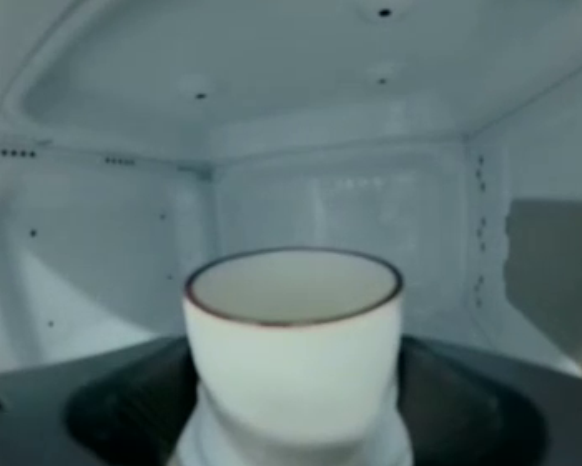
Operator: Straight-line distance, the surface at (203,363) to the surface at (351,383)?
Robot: approximately 0.040 metres
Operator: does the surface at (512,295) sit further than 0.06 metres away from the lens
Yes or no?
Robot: yes
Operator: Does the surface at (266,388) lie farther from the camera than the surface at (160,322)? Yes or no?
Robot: no
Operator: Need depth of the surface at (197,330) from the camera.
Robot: approximately 0.063 metres
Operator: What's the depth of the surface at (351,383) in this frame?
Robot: approximately 0.059 metres
